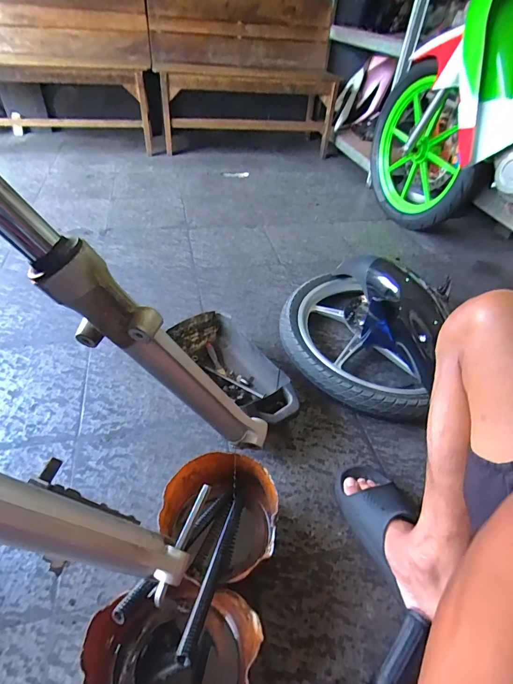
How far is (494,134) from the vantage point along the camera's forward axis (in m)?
0.969

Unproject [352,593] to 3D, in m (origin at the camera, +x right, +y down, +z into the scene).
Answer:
(0.151, 0.397, 0.583)

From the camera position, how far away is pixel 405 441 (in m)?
0.795

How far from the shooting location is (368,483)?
694 millimetres

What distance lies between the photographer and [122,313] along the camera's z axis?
0.269m

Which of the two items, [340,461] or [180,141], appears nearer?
[340,461]

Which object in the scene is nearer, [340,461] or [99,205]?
[340,461]

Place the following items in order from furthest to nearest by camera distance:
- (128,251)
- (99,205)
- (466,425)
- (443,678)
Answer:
(99,205) > (128,251) > (466,425) > (443,678)

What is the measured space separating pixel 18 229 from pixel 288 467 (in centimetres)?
63.4

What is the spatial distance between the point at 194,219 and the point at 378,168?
2.600 feet

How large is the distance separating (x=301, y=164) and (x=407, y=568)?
79.62 inches

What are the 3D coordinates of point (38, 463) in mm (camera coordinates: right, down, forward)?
(-418, 233, 706)

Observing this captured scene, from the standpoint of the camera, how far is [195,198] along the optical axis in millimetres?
1638

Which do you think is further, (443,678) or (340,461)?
(340,461)

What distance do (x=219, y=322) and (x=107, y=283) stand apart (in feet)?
2.199

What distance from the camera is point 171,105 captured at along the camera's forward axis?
6.132ft

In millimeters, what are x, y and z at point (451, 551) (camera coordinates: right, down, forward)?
(266, 286, 503)

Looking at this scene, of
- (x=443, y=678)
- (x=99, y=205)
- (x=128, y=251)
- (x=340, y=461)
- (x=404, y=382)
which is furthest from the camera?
(x=99, y=205)

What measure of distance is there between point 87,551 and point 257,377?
626 mm

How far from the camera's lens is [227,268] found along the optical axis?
48.56 inches

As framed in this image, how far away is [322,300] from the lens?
1109mm

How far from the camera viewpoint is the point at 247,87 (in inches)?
73.97

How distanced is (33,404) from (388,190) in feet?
4.718
